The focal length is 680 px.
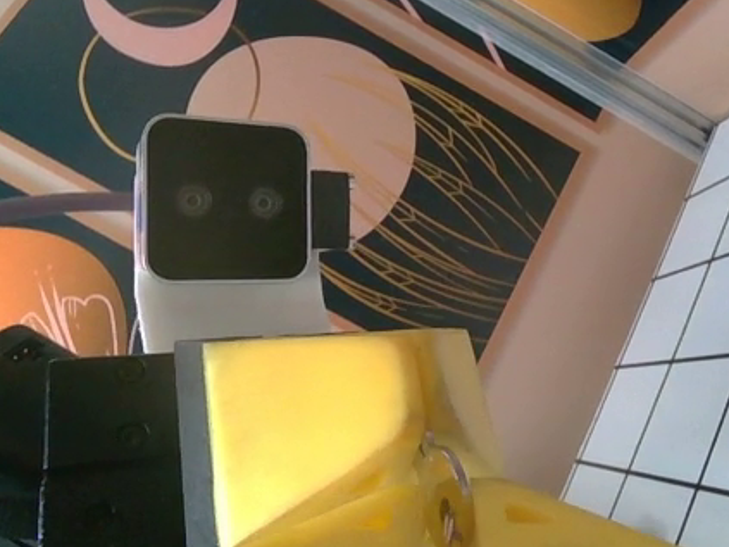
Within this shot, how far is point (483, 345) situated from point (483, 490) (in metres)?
0.660

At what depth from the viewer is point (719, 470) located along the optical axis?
0.422 m

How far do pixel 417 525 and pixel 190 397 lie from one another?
2.31 inches

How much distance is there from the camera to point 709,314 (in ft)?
1.747

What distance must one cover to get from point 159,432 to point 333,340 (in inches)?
2.87

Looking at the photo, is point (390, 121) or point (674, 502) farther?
point (390, 121)

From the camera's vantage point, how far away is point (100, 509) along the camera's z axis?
0.490ft

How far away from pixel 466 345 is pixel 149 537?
0.083 metres

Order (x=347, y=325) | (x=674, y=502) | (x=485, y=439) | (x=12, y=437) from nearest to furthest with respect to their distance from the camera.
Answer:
(x=485, y=439), (x=12, y=437), (x=674, y=502), (x=347, y=325)

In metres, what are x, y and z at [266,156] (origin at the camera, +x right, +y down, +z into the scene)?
(-0.025, -0.031, 0.181)

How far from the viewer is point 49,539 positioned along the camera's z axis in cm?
14.4

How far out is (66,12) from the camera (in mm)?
755

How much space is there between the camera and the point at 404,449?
0.309 ft

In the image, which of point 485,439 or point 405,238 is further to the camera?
point 405,238

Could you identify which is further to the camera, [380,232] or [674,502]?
[380,232]

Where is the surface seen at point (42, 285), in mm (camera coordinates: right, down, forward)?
(-317, 12, 705)

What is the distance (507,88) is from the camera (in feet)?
2.590

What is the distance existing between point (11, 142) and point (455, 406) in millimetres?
745

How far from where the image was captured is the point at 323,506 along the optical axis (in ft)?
0.313

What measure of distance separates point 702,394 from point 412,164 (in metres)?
0.401

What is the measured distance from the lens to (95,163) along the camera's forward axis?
2.398ft

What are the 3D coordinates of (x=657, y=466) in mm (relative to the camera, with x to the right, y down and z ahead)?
(222, 147, 497)

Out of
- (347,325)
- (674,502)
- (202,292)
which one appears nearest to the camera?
(202,292)
